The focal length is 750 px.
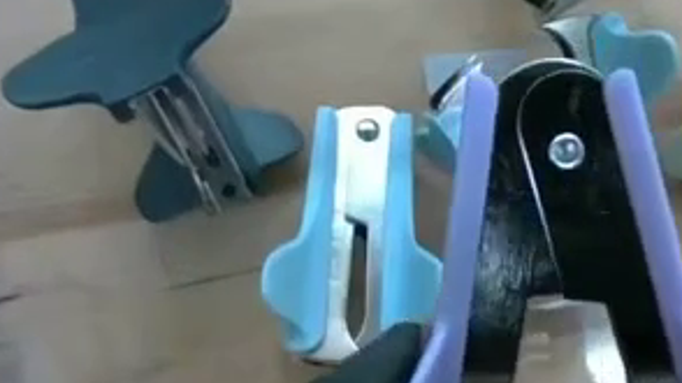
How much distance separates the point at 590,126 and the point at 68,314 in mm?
125

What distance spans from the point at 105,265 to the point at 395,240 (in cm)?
6.9

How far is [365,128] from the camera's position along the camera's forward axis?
156 mm

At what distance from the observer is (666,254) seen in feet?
0.29

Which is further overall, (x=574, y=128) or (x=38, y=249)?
(x=38, y=249)

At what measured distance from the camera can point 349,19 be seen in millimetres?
183

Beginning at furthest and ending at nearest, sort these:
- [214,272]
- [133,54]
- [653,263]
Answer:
[214,272], [133,54], [653,263]

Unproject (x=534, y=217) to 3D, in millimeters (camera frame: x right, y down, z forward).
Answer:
(26, 3, 99)

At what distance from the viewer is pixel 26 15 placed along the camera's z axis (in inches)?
7.28

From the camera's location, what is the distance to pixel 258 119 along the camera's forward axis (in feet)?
0.58

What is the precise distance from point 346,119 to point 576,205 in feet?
0.23

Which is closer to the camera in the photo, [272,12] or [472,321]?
[472,321]

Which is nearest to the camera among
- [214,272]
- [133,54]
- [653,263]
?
[653,263]

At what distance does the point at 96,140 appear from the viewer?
181 millimetres

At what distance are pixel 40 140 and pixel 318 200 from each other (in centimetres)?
6.7

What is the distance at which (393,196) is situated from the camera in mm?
150

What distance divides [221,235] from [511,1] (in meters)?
0.09

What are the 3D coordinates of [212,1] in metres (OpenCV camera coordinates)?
(-0.021, -0.033, 0.139)

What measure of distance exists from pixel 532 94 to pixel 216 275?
0.10m

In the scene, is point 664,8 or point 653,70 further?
point 664,8

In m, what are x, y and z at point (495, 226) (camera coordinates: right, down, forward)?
(0.021, 0.005, 0.100)

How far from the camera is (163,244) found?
178 millimetres

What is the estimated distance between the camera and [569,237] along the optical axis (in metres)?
0.10
